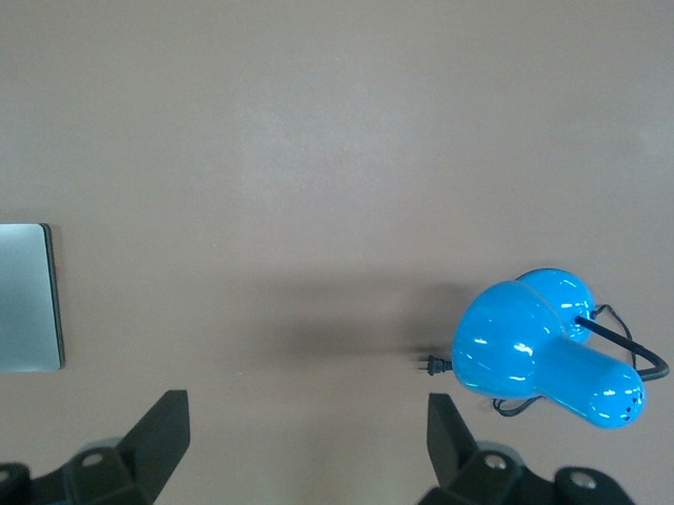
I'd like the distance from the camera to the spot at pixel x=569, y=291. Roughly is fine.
about 571 mm
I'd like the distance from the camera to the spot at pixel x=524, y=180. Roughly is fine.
about 565 mm
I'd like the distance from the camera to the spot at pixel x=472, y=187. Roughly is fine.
about 565 mm
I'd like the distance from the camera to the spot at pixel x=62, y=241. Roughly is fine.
about 565 mm
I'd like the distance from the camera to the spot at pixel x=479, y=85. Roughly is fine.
about 546 mm
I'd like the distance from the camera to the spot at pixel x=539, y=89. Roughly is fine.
about 548 mm
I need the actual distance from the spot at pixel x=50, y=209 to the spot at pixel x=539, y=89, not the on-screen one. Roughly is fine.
about 691 mm
